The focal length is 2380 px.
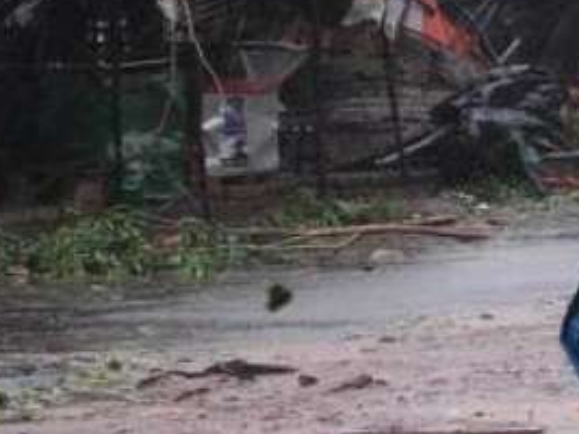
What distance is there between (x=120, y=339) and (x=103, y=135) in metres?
7.79

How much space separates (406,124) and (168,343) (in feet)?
36.7

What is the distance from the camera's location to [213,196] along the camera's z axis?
70.5 ft

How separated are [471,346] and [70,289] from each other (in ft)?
15.8

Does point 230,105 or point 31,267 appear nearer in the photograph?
point 31,267

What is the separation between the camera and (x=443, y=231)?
19.1 m

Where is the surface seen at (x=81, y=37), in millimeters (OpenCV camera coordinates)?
(-1826, -1571, 20963)

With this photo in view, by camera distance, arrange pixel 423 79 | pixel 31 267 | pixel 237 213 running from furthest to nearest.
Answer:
pixel 423 79, pixel 237 213, pixel 31 267

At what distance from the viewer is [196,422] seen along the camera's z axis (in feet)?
32.6

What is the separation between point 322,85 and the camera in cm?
2374

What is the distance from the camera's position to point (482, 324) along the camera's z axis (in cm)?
1305

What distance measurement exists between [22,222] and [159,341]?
651cm

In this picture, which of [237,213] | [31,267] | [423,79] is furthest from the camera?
[423,79]

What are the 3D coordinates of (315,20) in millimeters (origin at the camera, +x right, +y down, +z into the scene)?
(231, -1749, 21196)

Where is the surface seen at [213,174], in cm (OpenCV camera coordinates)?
(-70, -39, 2214)

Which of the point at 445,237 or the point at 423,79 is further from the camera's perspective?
the point at 423,79

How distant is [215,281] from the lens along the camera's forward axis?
16516 millimetres

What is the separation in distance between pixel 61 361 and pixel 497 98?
11.4 m

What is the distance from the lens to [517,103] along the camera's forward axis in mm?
23229

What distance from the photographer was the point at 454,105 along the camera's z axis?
75.7 ft

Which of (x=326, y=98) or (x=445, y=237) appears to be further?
(x=326, y=98)

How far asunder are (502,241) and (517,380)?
770cm

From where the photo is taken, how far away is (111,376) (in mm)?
11668
